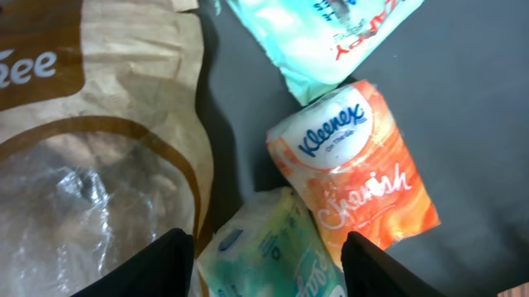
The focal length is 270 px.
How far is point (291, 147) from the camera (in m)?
0.114
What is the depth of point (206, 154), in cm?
11.5
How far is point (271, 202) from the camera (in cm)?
12.1
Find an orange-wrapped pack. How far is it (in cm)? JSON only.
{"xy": [340, 153], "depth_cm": 11.1}
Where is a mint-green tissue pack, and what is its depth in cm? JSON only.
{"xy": [265, 259], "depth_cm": 9.7}
